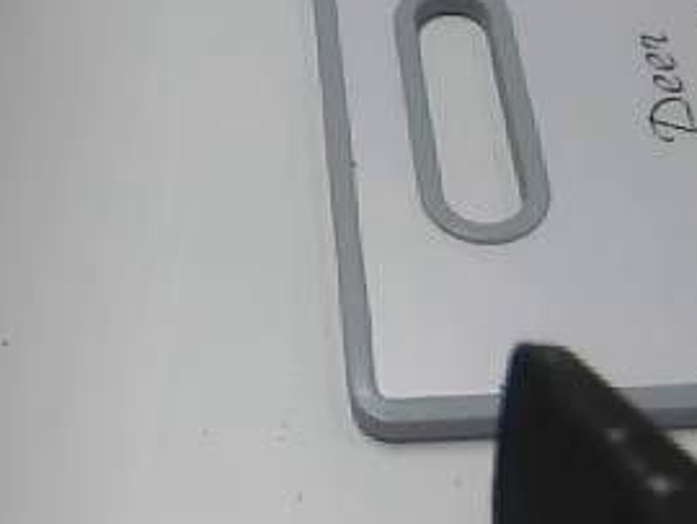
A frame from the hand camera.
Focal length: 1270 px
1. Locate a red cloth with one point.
No red cloth in view, so I can't say.
2. Do you have the board in sight?
yes
